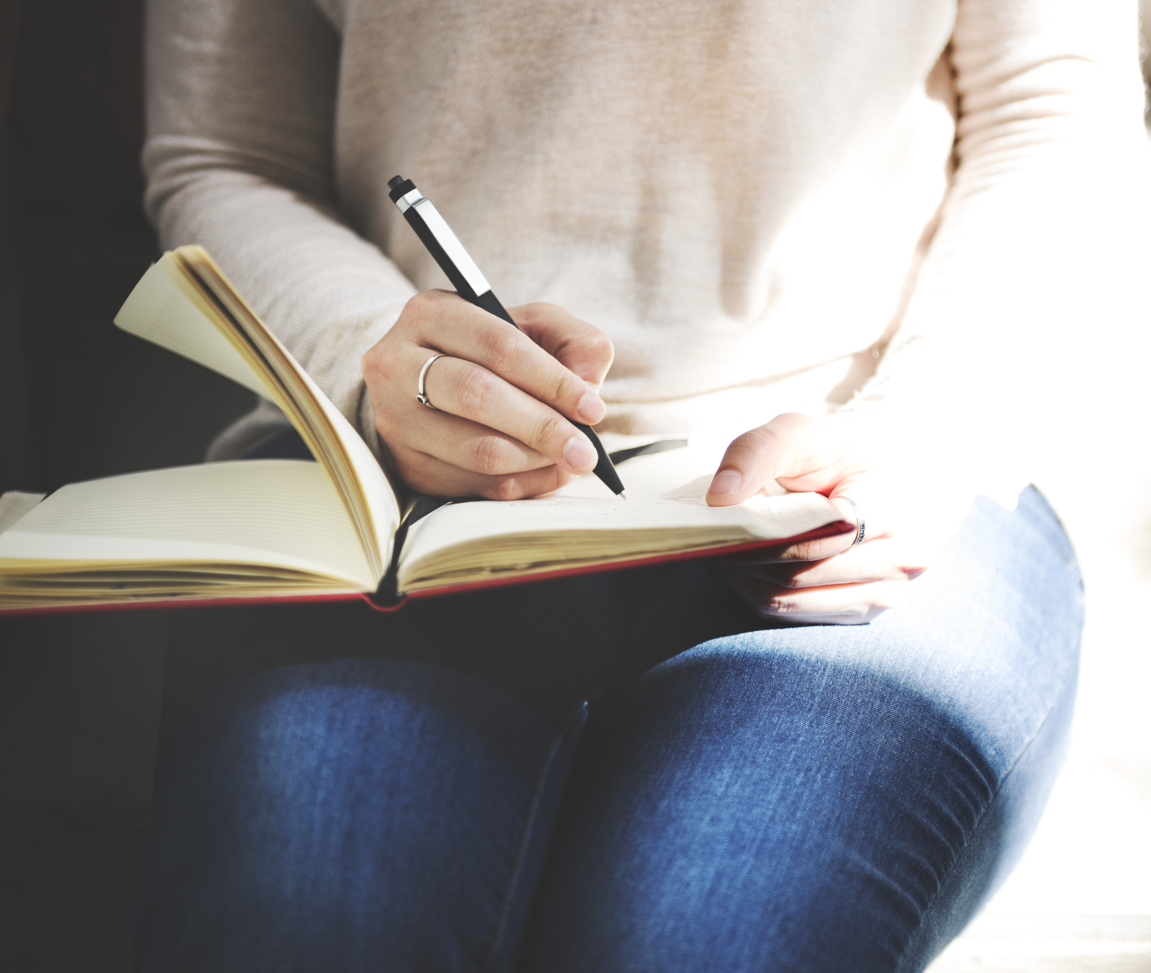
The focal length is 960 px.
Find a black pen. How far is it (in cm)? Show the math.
Location: (473, 284)
Opposite edges: (393, 179), (625, 499)
Size in the image = √((625 − 393)² + (499 − 179)²) = 395 px
Physical size ≈ 13.8 cm
Distance from the camera = focal length × physical size ÷ size in the image = 960 × 13.8 ÷ 395 = 33.5 cm
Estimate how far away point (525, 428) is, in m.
0.321
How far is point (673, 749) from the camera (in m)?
0.324
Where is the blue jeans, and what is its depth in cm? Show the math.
Location: (607, 773)
Opposite edges: (158, 821), (1069, 717)
Size in the image = √((1069 − 158)² + (821 − 717)²) = 917 px
Physical size ≈ 30.7 cm
Distance from the camera = focal length × physical size ÷ size in the image = 960 × 30.7 ÷ 917 = 32.1 cm
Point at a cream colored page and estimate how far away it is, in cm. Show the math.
Location: (616, 517)
Opposite edges: (405, 541), (826, 500)
Size in the image = √((826 − 405)² + (541 − 500)²) = 423 px
Physical size ≈ 12.7 cm
Distance from the camera = focal length × physical size ÷ size in the image = 960 × 12.7 ÷ 423 = 28.8 cm
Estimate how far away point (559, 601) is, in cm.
37.7
